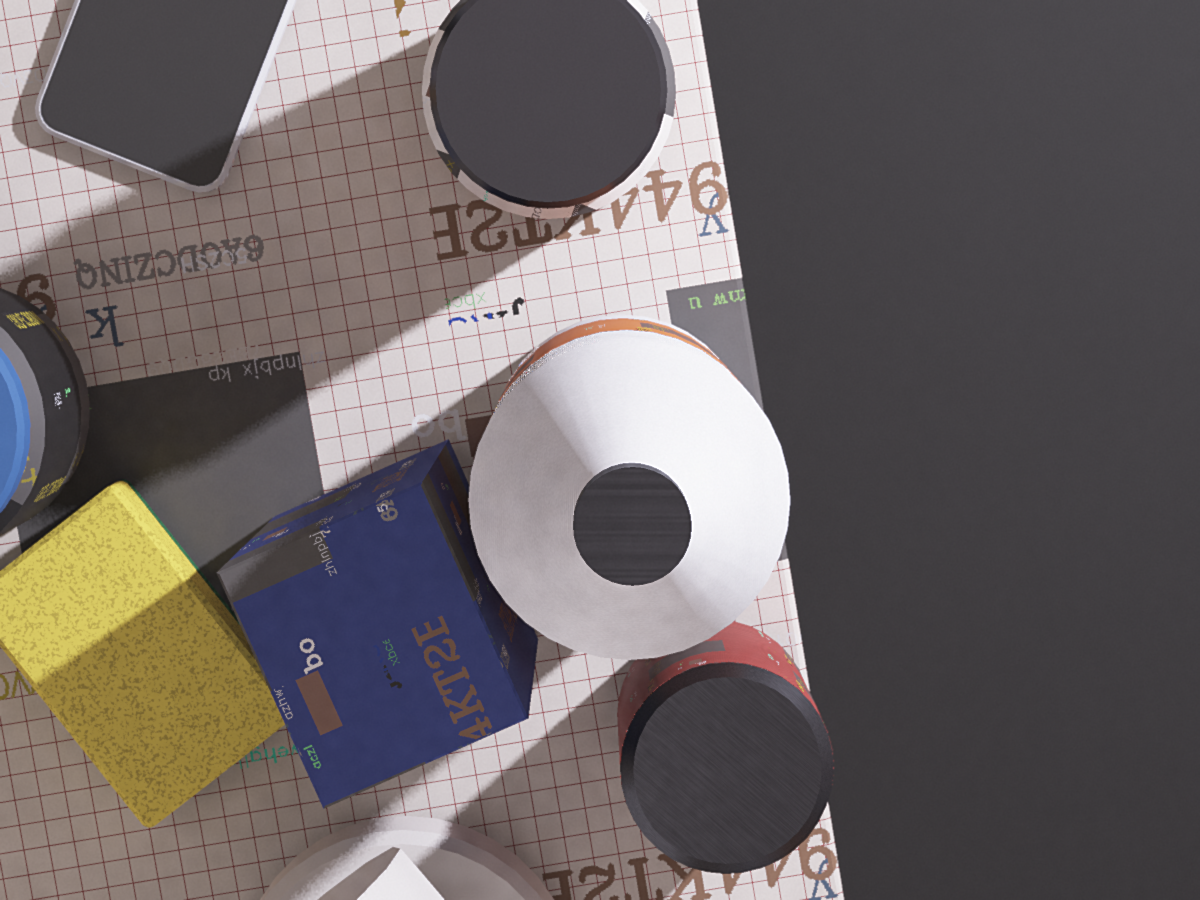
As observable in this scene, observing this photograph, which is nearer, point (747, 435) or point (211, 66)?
point (747, 435)

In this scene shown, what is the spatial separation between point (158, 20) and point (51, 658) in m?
0.217

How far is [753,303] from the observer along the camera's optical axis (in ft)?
6.646

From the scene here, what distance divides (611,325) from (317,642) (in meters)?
0.147

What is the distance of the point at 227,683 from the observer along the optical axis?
1.156 metres

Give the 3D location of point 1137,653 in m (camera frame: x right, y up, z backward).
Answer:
(0.317, -0.120, -2.041)

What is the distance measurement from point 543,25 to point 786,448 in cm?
100.7

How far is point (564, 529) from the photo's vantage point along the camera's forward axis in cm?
90.0

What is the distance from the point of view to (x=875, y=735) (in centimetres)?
204.4

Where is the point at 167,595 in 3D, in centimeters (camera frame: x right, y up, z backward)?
(-14.4, -4.8, -115.3)

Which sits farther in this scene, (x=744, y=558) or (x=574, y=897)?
(x=574, y=897)

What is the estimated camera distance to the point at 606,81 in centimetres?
104.2

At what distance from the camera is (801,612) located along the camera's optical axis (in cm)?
203.8

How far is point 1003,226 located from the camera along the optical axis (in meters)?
2.023

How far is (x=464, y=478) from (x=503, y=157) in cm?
16.2

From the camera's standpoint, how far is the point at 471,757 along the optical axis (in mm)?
1189

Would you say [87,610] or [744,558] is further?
[87,610]
